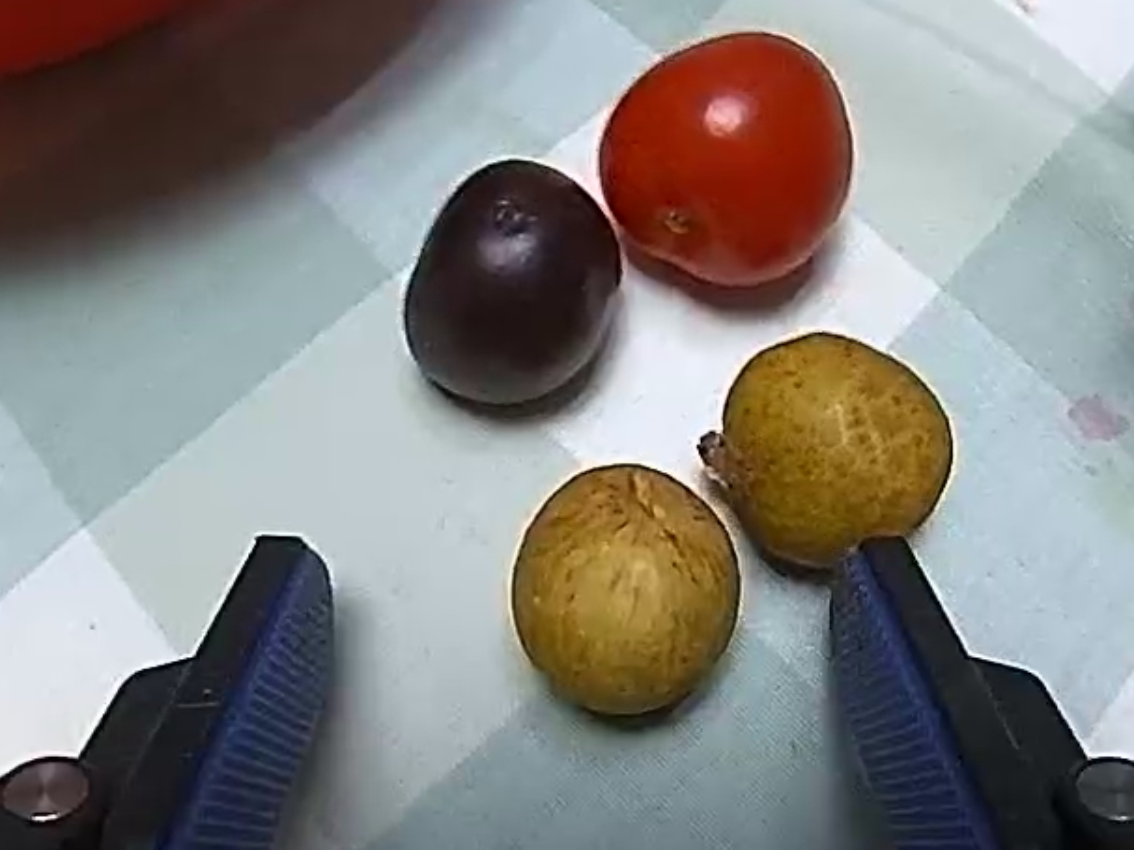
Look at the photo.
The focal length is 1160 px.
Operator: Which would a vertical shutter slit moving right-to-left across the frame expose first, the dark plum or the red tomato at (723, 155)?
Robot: the red tomato
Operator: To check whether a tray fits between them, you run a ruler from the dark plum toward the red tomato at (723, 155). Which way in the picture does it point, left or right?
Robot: right
